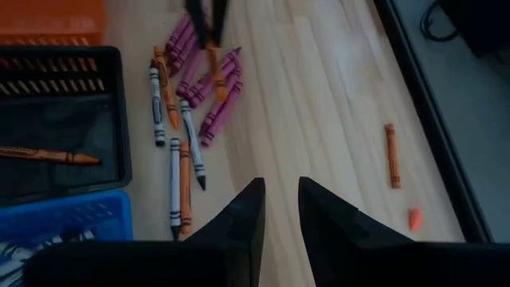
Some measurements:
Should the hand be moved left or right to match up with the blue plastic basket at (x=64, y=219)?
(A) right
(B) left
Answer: (B)
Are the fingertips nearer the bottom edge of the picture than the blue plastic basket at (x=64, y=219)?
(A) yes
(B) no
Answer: (B)
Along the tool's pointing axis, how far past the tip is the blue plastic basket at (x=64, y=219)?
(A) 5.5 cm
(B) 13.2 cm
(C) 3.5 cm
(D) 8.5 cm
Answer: (A)
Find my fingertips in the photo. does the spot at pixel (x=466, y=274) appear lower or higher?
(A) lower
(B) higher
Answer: (A)
